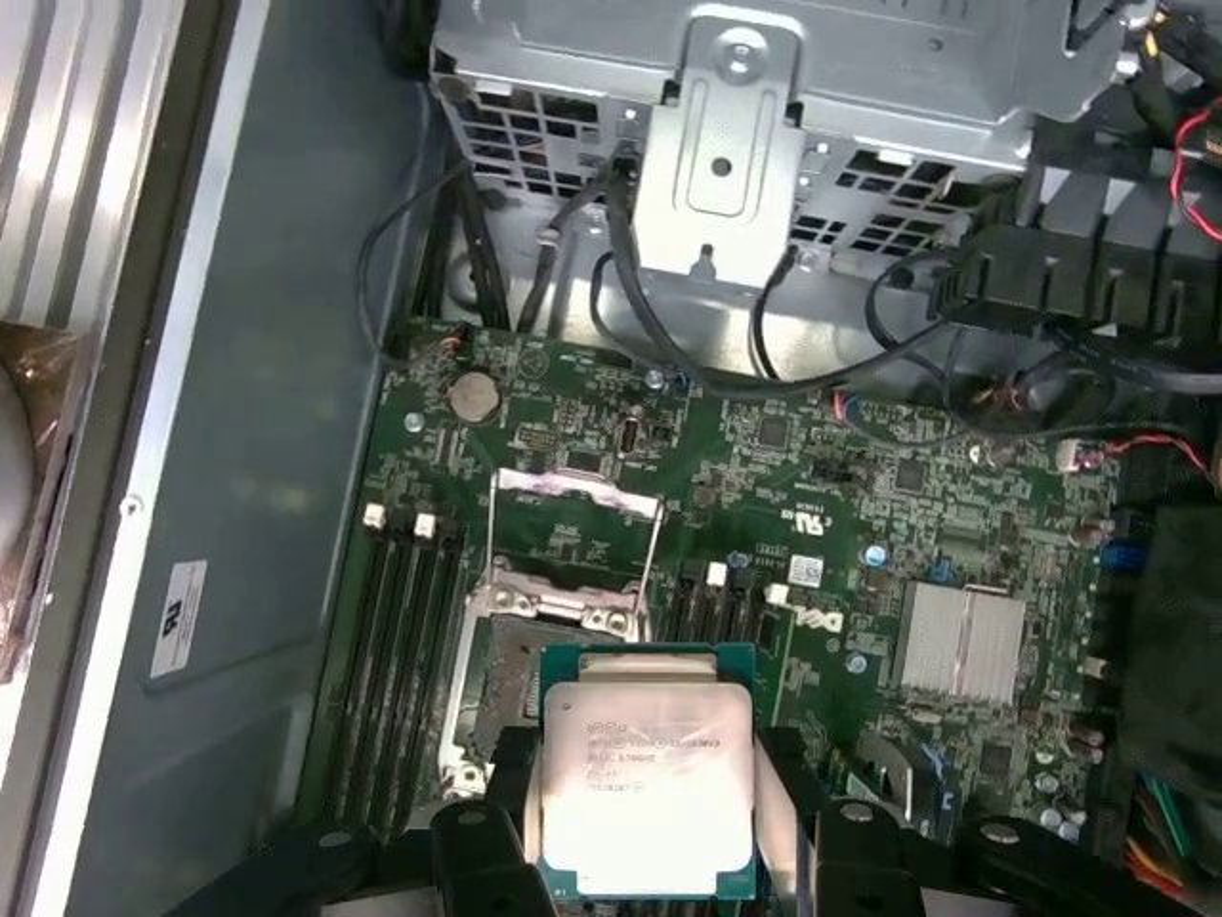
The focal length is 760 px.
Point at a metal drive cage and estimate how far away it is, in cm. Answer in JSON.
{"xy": [736, 115], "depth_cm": 23.6}
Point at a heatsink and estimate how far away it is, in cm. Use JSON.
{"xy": [963, 640], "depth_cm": 29.4}
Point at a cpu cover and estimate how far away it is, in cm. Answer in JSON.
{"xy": [564, 604], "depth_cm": 30.0}
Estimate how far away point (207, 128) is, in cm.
16.8
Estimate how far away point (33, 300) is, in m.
0.344
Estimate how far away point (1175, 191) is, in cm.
22.7
